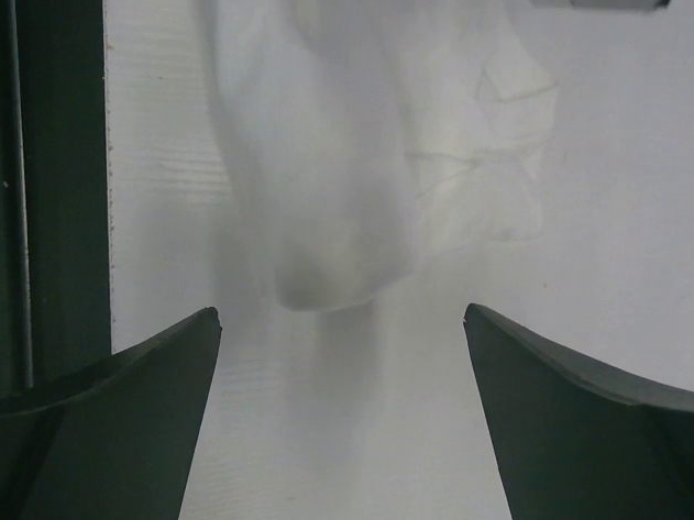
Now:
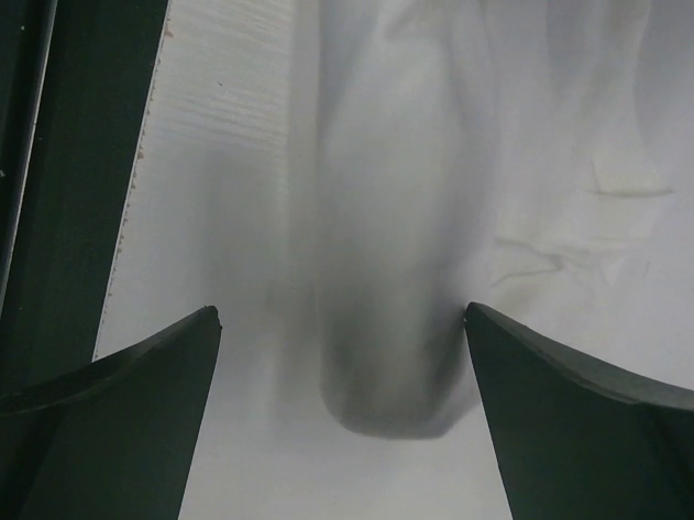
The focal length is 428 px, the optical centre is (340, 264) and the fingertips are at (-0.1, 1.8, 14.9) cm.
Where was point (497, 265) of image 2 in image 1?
[424, 175]
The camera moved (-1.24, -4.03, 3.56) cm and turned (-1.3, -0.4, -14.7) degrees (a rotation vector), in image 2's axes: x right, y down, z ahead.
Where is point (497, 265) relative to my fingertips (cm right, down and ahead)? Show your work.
Match in image 1: (424, 175)
Lens distortion: small
With the camera's turn undone = (424, 175) rotated by (1.3, 0.4, 14.7) degrees = (449, 190)
Parallax in y = 190 - 265 = -75 px
Pixels from centre = 190 - 264 = -74 px
Depth = (focal length * move down - pixels from centre * move ahead) / parallax = (428 * (-4.03) - (-74) * 3.56) / (-75) = (-1724.84 - (-263.44)) / (-75) = -1461.4 / (-75) = 19.5 cm
Right of the camera = (x - centre x) * depth / focal length = (497 - 340) * 19.5 / 428 = 7.2 cm
Down from the camera = (y - centre y) * depth / focal length = (265 - 264) * 19.5 / 428 = 0.0 cm
Offset = (right, down, depth) - fingertips = (7.2, 0.0, 19.5) - (-0.1, 1.8, 14.9) = (7.3, -1.8, 4.6) cm
If I closed now, would that point be between the fingertips? no
